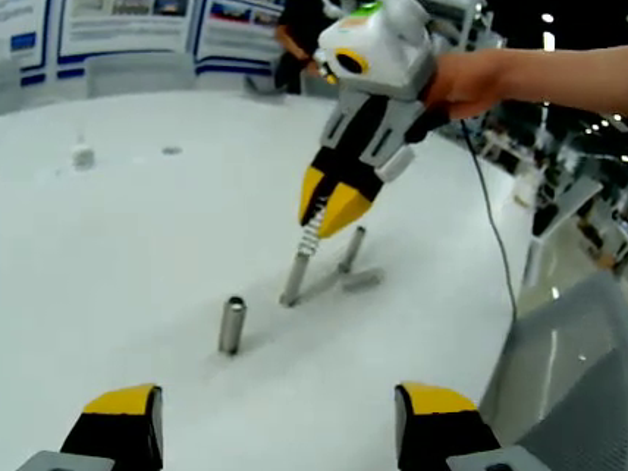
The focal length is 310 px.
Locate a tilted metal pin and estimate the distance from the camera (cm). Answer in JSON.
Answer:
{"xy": [298, 279], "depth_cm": 27.5}

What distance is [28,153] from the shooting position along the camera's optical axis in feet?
1.274

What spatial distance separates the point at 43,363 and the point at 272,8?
9.212ft

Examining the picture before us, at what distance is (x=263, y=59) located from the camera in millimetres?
2388

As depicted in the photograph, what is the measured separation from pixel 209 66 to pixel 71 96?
107.6 cm

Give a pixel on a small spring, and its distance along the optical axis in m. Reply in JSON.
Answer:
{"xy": [311, 234], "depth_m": 0.259}

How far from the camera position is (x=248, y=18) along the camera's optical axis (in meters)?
2.028

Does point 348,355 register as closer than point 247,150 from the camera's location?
Yes

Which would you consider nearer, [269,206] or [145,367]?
[145,367]

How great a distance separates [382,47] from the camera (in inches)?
6.99

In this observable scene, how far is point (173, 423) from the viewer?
0.548ft

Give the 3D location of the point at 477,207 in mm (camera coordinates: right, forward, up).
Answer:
(435, 744, 75)

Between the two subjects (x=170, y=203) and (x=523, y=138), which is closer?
(x=170, y=203)

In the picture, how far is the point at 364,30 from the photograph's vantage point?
0.173 meters

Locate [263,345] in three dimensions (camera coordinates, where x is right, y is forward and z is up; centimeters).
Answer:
(-4.1, 24.7, -9.2)

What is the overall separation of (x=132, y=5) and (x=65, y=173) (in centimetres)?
187.9

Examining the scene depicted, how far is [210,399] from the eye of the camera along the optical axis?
7.55 inches

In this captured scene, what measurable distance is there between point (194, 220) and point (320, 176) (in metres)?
0.190

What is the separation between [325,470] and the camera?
170mm
